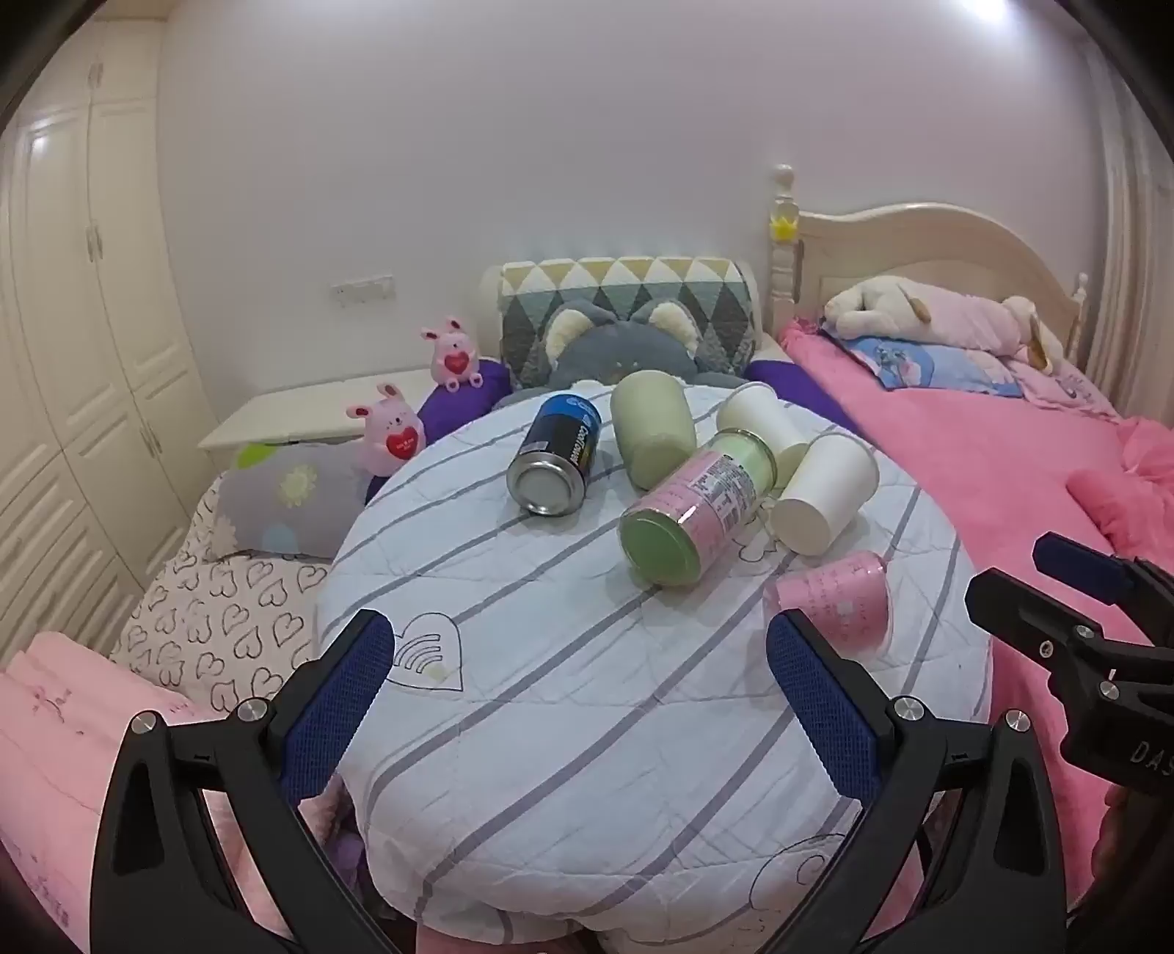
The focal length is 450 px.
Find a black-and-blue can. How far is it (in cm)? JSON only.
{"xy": [548, 475], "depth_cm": 34.5}
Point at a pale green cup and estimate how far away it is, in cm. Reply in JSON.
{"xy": [650, 409], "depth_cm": 38.9}
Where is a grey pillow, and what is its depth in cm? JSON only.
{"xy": [295, 501], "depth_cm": 93.3}
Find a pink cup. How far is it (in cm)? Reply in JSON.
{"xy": [841, 597], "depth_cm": 20.6}
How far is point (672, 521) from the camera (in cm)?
26.8
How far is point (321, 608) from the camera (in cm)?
29.8
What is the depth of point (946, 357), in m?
0.901
